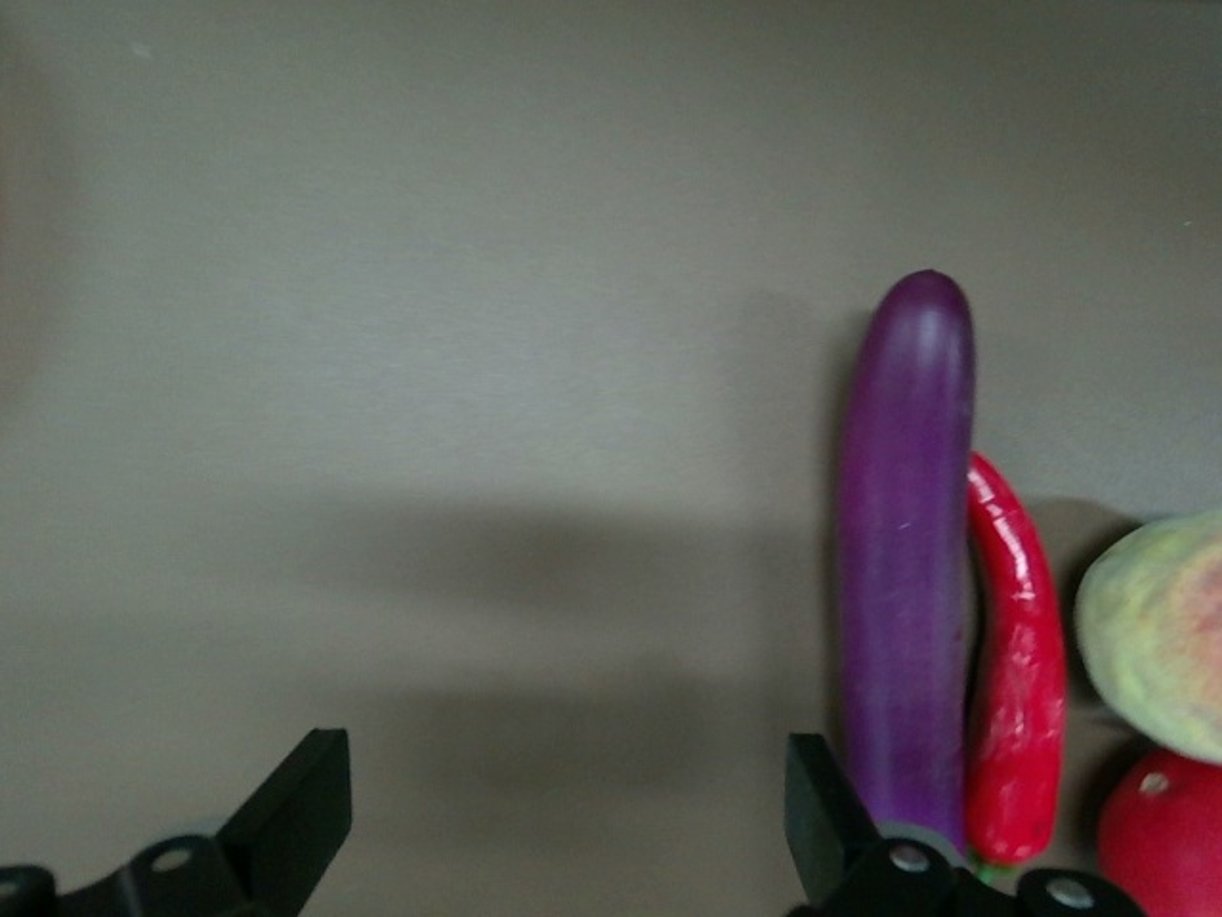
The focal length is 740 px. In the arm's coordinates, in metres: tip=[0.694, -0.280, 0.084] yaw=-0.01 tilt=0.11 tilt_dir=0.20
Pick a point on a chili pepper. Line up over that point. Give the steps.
Chili pepper: pixel (1016, 730)
Spot straight below the gripper: (560, 634)
Gap right in the picture ≈ 0.151 m
Gap up in the picture ≈ -0.035 m
Picture right, in the arm's axes = (cos(yaw), sin(yaw)) = (cos(-0.01), sin(-0.01)) = (1.000, -0.010)
Picture up, in the arm's axes = (-sin(yaw), cos(yaw)) = (0.010, 1.000)
Move = gap right · picture right + gap up · picture up = 0.151 · (1.000, -0.010) + (-0.035) · (0.010, 1.000) = (0.151, -0.037) m
Target = tip + move = (0.694, -0.280) + (0.151, -0.037) = (0.845, -0.317) m
Distance to move = √(0.151² + (-0.037)²) = 0.155 m
Lined up before moving (within 0.02 m)? 0.155 ≥ 0.02, so no
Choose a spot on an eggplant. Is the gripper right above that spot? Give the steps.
Eggplant: pixel (905, 447)
Spot straight below the gripper: (560, 634)
Gap right in the picture ≈ 0.104 m
Gap up in the picture ≈ 0.062 m
Picture right, in the arm's axes = (cos(yaw), sin(yaw)) = (cos(-0.01), sin(-0.01)) = (1.000, -0.010)
Picture up, in the arm's axes = (-sin(yaw), cos(yaw)) = (0.010, 1.000)
Move = gap right · picture right + gap up · picture up = 0.104 · (1.000, -0.010) + 0.062 · (0.010, 1.000) = (0.105, 0.061) m
Target = tip + move = (0.694, -0.280) + (0.105, 0.061) = (0.799, -0.219) m
Distance to move = √(0.105² + 0.061²) = 0.121 m
Lined up (within 0.02 m)? 0.121 ≥ 0.02, so no
